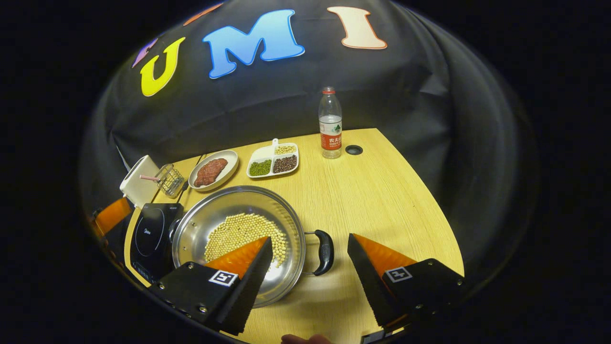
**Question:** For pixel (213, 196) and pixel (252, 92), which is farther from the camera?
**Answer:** pixel (252, 92)

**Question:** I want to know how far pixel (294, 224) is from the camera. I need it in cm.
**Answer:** 21.7

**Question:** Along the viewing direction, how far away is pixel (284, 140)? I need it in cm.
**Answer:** 56.8

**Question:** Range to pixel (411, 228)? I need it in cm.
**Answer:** 23.1

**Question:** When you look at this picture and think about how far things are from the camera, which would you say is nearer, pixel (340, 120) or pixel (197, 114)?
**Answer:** pixel (340, 120)

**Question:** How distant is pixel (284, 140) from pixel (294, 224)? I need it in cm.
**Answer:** 42.6

